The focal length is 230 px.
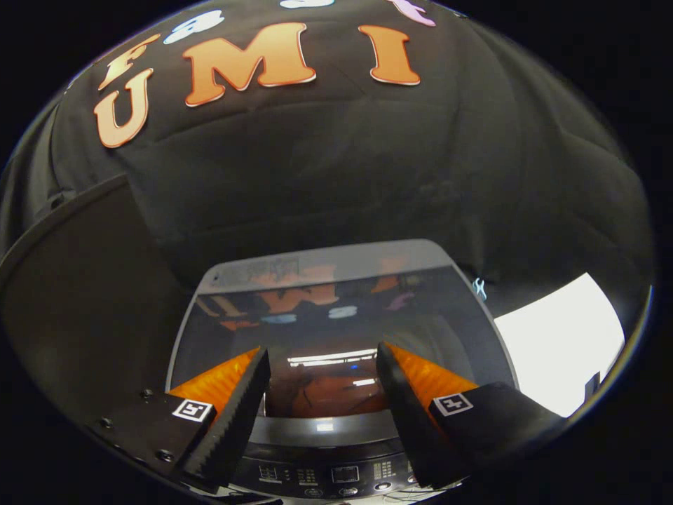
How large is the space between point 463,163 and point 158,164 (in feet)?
3.464

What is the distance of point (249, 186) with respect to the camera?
0.622 metres

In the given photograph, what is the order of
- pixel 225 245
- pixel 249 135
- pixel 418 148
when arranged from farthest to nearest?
pixel 225 245, pixel 418 148, pixel 249 135

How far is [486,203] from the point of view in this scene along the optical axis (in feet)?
2.613

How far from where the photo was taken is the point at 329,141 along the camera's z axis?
1.898 ft

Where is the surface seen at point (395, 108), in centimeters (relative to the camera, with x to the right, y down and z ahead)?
(18.8, -50.2, 53.1)

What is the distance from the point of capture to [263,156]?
0.571 m

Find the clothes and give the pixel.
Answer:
(325, 396)

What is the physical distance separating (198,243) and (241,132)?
1.542 ft

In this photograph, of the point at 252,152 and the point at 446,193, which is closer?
the point at 252,152

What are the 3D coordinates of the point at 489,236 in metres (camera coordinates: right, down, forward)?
(0.753, -0.095, 0.914)

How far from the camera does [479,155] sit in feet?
2.154

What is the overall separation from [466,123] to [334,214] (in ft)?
2.113

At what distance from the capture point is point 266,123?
0.510 m

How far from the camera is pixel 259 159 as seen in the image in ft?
1.887

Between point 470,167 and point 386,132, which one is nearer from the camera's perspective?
point 386,132

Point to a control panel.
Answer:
(329, 477)

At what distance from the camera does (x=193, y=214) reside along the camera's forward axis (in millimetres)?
635

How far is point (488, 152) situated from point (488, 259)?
647 mm
